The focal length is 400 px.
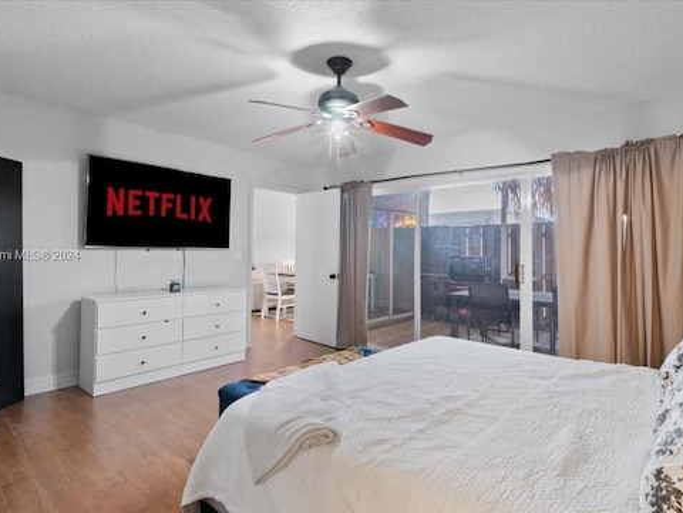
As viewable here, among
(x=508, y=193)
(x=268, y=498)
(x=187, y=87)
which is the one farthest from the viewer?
(x=508, y=193)

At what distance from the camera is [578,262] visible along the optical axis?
3.31 m

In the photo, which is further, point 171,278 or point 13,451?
point 171,278

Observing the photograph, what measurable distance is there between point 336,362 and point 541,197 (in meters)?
2.66

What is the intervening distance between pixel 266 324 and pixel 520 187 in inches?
169

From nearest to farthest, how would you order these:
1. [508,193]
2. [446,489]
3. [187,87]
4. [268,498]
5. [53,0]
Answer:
[446,489], [268,498], [53,0], [187,87], [508,193]

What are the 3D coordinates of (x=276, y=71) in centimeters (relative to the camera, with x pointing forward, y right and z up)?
(269, -42, 122)

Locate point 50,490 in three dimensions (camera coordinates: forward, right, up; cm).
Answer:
(206, -145, -117)

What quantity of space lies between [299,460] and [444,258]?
343cm

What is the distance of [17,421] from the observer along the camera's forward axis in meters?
2.88

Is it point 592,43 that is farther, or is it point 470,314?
point 470,314

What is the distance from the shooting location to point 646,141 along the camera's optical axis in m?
3.00

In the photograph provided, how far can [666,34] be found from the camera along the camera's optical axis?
2.13m

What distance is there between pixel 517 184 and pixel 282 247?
5.42 metres

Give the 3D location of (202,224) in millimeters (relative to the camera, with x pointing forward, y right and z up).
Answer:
(4427, -1497, 347)

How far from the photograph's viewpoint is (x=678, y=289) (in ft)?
9.38

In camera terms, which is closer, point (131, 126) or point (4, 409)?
point (4, 409)

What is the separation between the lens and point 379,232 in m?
5.04

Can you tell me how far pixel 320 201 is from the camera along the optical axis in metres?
5.18

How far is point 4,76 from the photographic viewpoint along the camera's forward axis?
9.45 ft

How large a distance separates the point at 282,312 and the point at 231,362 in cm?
283

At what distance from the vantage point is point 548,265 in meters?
3.68

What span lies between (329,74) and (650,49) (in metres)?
1.93
